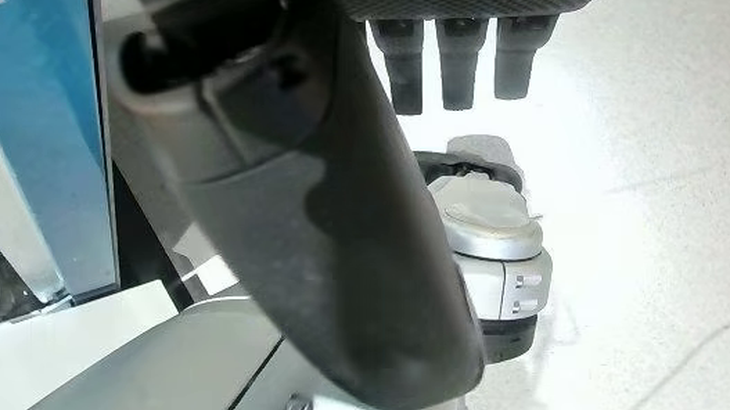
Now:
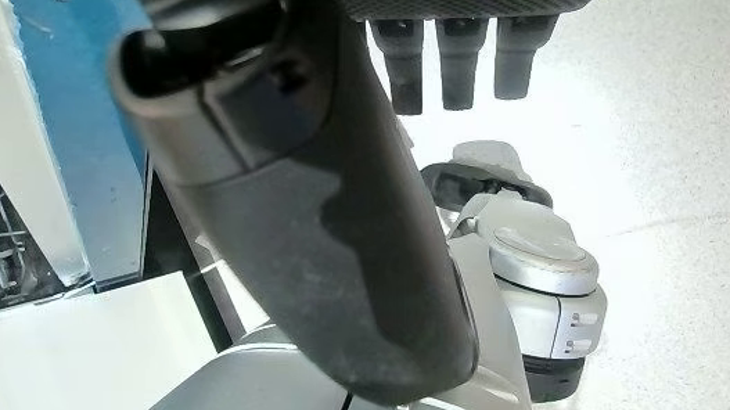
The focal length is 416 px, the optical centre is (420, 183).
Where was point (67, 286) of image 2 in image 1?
[43, 302]
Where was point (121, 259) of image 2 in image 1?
[95, 270]
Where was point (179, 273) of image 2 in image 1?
[158, 282]
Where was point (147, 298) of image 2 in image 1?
[126, 308]
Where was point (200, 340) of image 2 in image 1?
hidden
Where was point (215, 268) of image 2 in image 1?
[195, 274]
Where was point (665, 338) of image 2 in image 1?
[636, 301]
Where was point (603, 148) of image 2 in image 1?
[565, 125]
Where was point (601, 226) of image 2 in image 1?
[569, 200]
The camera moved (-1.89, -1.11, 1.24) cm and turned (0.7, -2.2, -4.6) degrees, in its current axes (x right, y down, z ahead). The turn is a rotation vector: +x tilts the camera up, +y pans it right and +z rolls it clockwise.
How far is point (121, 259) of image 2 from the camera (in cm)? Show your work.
Same point in image 1: (95, 270)
Lens distortion: small
With the camera's turn undone = (95, 270) rotated by (-0.7, 2.2, 4.6) degrees = (113, 248)
Disparity in y = 248 − 259 = -11 px
Pixels from centre = 248 − 183 = 65 px
Depth = (focal length × move down − pixels from centre × move ahead) / disparity = (416 × (-1.11) − 65 × 1.24) / (-11) = (-461.76 − 80.6) / (-11) = -542.36 / (-11) = 49.3 cm
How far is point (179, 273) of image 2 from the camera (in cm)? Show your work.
Same point in image 1: (158, 282)
Lens distortion: small
With the camera's turn undone = (158, 282) rotated by (-0.7, 2.2, 4.6) degrees = (172, 265)
Disparity in y = 265 − 273 = -8 px, too small to triangulate
Depth by eye ≈ 67.0 cm
